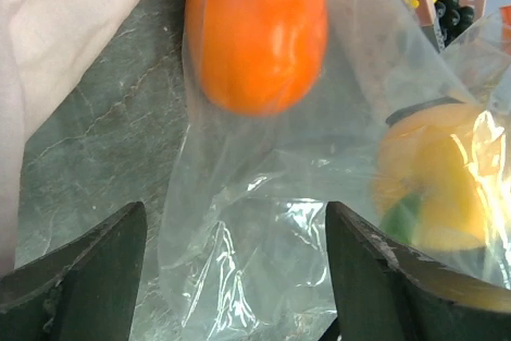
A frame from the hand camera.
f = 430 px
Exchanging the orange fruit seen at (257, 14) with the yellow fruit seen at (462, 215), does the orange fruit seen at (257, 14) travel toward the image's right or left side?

right

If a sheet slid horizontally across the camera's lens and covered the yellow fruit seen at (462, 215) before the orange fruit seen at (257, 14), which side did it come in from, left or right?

right

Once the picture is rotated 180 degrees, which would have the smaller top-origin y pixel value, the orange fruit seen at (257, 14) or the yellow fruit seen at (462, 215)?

the yellow fruit

